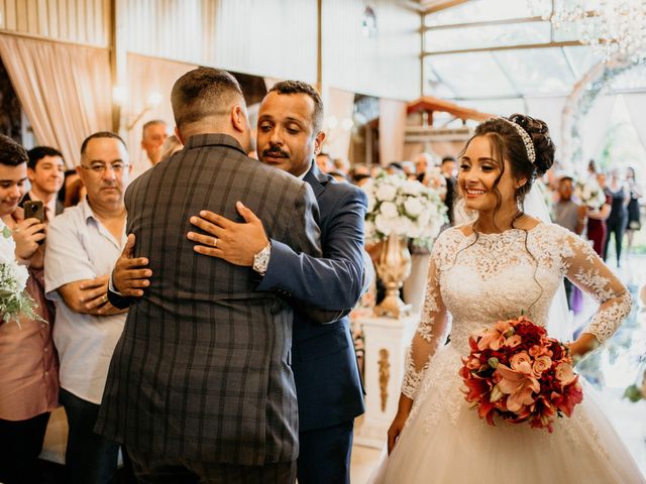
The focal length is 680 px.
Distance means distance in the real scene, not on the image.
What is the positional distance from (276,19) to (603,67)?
24.3 feet

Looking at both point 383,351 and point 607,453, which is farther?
point 383,351

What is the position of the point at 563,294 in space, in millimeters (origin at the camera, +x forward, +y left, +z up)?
(2658, -936, -206)

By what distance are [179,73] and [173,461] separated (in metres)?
9.08

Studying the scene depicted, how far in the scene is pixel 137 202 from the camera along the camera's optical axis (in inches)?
68.5

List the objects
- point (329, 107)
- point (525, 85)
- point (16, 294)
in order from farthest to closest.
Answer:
point (525, 85) → point (329, 107) → point (16, 294)

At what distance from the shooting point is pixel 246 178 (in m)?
1.65

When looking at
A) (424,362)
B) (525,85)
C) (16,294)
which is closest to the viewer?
(16,294)

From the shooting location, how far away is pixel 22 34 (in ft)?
26.2

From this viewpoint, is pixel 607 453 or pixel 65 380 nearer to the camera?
pixel 607 453

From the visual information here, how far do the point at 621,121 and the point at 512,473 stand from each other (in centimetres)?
1670

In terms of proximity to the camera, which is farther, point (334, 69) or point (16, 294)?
point (334, 69)

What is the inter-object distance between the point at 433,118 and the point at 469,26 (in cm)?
229

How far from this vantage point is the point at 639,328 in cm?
204

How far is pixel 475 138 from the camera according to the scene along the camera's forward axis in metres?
2.34

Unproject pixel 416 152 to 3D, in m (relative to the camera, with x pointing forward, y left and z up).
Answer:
(16.42, -2.24, 2.15)

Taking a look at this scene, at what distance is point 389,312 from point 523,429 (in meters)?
2.19

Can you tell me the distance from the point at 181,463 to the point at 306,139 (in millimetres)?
993

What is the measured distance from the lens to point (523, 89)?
53.0 ft

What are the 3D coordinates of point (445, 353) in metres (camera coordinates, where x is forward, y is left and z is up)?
(2.43, -0.44, -0.40)

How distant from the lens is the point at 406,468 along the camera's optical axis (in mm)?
2199

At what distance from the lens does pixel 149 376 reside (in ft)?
5.42

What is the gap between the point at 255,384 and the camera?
1.60 metres
